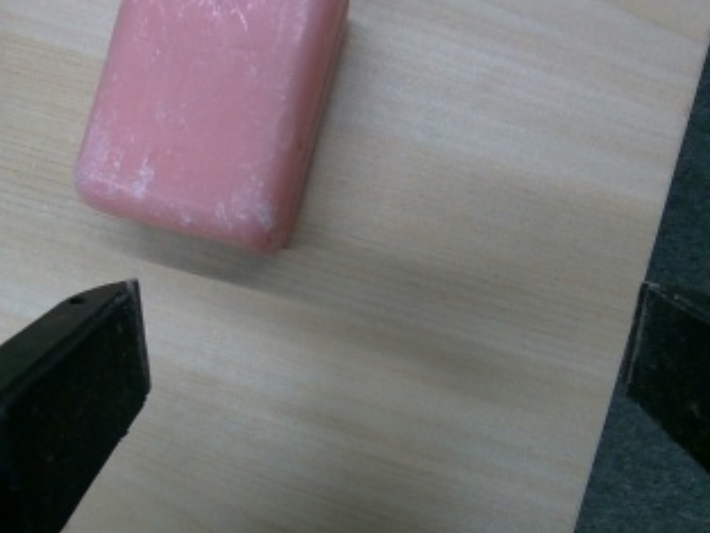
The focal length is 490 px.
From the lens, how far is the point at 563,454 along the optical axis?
0.452ft

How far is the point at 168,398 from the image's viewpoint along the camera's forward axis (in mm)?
144

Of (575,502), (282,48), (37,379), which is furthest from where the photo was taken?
(575,502)

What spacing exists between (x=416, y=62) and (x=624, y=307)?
0.300 ft

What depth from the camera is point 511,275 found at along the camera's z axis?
0.14 meters

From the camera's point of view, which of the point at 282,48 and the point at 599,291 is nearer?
the point at 282,48

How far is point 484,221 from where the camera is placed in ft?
0.46

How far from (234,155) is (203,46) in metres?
0.03

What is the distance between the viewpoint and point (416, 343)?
14.1 cm

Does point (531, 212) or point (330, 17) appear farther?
point (531, 212)

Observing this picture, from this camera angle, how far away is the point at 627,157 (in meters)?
0.14

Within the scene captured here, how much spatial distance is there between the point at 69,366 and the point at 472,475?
0.366 ft

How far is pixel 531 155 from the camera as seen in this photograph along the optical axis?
0.14 metres

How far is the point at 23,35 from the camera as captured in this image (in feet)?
0.49

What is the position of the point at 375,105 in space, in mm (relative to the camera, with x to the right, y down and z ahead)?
(6, -47, 144)

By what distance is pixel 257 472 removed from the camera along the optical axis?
0.467 ft

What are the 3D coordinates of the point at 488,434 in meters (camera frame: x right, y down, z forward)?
(0.037, 0.047, 0.139)

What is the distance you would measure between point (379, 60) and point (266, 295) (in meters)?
0.08

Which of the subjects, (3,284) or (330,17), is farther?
(3,284)

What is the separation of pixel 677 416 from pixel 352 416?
0.269 feet

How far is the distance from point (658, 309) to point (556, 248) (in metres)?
0.06

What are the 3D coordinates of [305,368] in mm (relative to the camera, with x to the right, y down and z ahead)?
(-14, 30, 143)

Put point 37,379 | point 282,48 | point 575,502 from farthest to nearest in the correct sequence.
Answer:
point 575,502 → point 282,48 → point 37,379
